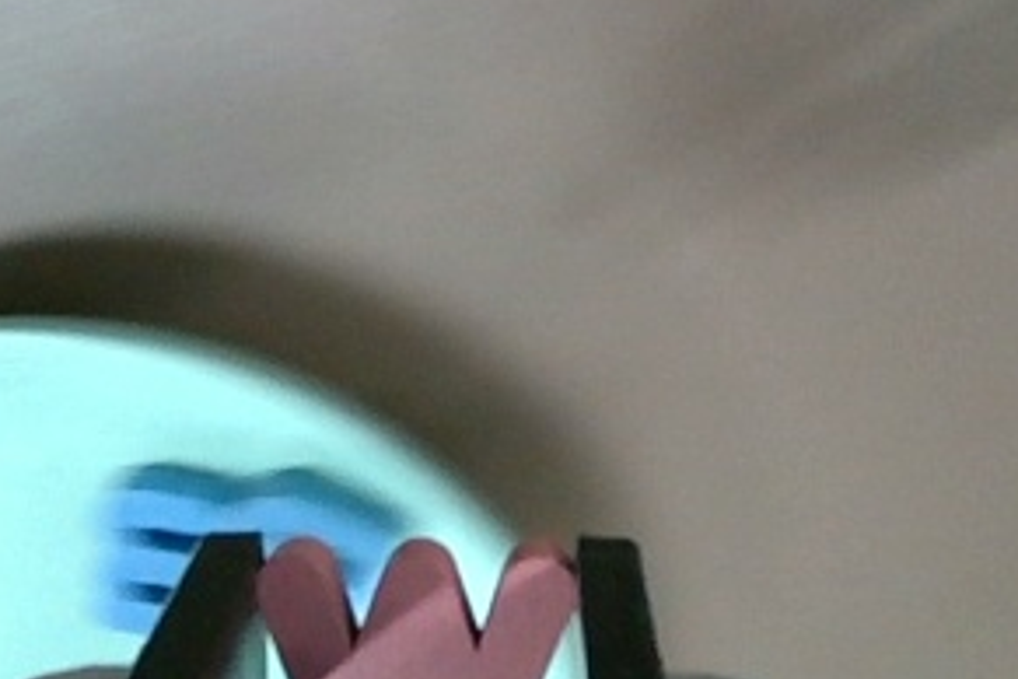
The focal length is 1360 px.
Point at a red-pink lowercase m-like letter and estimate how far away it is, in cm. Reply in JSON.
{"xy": [477, 677], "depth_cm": 15.0}
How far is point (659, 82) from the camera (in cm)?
23.2
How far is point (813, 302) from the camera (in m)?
0.245
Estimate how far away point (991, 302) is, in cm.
24.2
